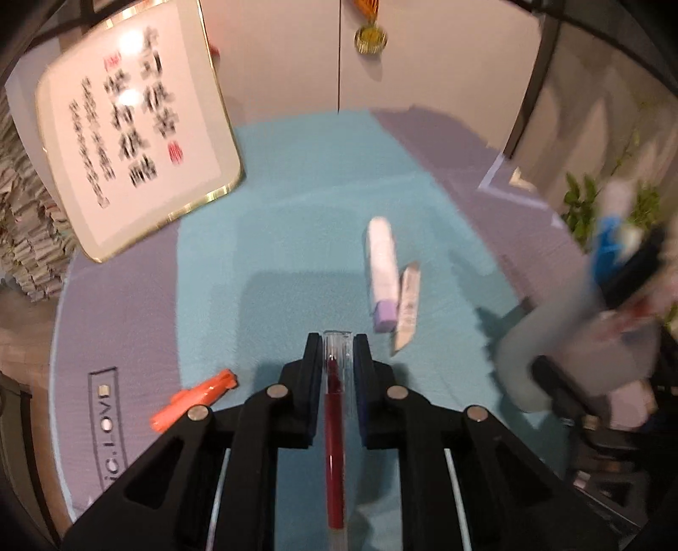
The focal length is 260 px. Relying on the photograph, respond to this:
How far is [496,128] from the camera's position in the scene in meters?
0.567

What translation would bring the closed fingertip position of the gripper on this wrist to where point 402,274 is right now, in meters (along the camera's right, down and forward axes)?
(0.041, -0.036, 0.037)

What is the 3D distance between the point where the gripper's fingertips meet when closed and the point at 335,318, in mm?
35

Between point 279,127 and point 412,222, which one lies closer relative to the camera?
point 412,222

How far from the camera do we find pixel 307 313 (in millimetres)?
166

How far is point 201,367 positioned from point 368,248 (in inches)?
5.40

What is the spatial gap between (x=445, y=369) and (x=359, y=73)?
0.550 metres

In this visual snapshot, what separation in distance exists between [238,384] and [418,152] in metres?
0.297

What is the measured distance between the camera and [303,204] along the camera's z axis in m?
0.219

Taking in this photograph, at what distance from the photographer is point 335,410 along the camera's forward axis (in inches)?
4.34

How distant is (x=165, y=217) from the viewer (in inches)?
7.95

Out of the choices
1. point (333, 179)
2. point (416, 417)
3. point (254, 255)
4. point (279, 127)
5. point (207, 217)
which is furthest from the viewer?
point (279, 127)

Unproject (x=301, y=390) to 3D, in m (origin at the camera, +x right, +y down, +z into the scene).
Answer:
(-0.013, 0.038, 0.081)

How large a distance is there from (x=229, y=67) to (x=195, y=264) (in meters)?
0.430

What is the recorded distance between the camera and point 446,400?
0.445 feet

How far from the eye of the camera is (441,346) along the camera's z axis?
15.5 centimetres

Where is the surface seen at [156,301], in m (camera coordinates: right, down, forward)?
(-0.143, 0.019, 0.165)

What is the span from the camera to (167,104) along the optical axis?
156 mm

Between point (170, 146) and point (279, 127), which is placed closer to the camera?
point (170, 146)

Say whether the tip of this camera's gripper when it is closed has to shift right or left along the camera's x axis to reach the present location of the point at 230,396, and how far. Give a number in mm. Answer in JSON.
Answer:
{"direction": "left", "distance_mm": 66}

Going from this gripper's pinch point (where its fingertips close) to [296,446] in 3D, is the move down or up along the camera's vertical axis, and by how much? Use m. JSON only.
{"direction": "down", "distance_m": 0.017}

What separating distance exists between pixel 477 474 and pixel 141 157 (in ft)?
0.964

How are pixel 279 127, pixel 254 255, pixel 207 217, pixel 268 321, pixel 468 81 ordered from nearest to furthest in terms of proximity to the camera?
pixel 268 321 < pixel 254 255 < pixel 207 217 < pixel 279 127 < pixel 468 81

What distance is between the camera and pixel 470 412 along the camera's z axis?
2.59 inches

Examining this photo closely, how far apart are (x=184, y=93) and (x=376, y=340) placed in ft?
0.864

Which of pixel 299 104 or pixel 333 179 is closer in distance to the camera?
pixel 333 179

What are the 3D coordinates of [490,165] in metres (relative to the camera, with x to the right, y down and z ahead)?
(0.193, -0.143, 0.272)
